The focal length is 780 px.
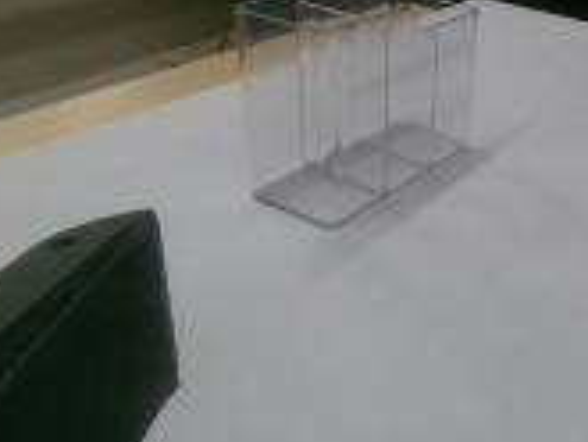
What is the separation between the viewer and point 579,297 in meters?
0.33

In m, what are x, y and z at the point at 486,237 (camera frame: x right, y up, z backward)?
(0.095, -0.008, -0.374)

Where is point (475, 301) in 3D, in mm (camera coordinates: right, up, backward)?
(79, -35, -330)

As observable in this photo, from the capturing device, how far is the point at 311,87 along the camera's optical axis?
1.213ft

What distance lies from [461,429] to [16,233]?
240 millimetres

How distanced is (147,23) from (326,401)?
1.69m

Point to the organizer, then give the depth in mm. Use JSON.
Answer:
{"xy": [358, 87], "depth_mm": 365}

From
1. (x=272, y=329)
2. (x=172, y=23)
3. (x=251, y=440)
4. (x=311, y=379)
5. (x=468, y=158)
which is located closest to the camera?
(x=251, y=440)

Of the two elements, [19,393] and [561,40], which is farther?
[561,40]

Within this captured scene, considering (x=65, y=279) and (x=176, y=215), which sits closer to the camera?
(x=65, y=279)

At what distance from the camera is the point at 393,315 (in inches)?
12.86

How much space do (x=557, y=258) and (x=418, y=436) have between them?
130 mm

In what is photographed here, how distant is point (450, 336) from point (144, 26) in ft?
5.49

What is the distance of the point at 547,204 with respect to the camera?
1.295 feet

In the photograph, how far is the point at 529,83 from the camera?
54.5 centimetres

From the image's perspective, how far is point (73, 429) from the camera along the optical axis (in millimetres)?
81

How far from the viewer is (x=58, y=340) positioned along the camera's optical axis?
0.08 m

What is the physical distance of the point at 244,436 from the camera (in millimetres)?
277
